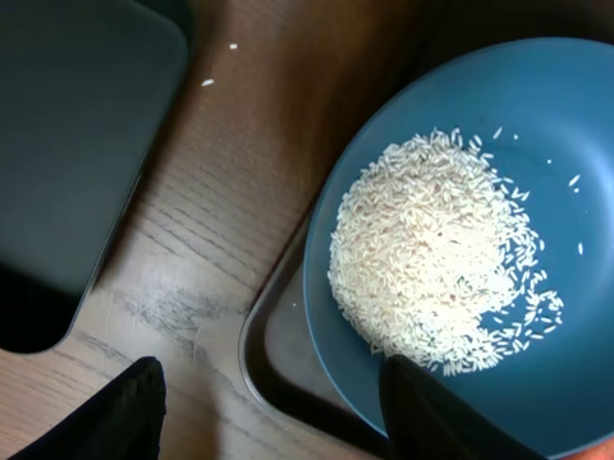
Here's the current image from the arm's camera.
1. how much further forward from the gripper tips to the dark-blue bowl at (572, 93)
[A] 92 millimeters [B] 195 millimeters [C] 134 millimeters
[C] 134 millimeters
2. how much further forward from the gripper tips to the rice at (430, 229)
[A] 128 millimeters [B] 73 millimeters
[A] 128 millimeters
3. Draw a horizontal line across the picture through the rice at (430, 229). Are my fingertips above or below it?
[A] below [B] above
[A] below
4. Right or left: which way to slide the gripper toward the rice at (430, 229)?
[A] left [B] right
[B] right
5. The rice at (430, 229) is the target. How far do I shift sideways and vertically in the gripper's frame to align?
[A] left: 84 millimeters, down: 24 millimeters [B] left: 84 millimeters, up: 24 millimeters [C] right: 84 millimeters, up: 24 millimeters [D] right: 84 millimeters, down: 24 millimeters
[D] right: 84 millimeters, down: 24 millimeters
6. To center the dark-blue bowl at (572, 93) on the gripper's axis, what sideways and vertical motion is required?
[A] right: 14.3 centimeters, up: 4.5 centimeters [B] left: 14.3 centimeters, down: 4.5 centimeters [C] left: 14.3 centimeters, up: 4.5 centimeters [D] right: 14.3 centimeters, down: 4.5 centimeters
[A] right: 14.3 centimeters, up: 4.5 centimeters
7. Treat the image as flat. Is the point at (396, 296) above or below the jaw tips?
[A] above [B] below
[A] above
